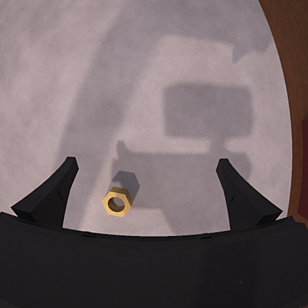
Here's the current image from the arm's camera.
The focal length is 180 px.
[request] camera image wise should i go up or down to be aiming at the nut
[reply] down
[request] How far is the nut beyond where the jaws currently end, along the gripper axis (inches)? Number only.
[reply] 1.1
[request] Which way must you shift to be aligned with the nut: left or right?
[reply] left
